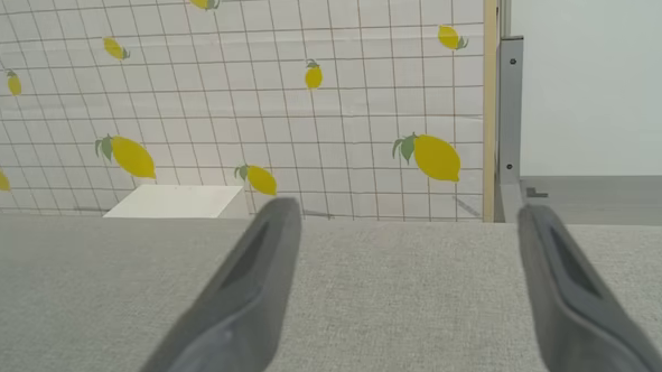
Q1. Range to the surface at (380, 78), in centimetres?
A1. Approximately 91.5 centimetres.

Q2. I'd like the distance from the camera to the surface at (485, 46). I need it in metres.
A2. Approximately 0.848 metres.

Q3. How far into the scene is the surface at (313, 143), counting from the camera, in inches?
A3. Approximately 39.4 inches.

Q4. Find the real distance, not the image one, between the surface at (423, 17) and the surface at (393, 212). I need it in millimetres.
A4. Approximately 355 millimetres.

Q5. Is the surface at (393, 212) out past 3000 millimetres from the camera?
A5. Nope.

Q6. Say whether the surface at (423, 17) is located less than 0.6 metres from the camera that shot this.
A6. Nope.

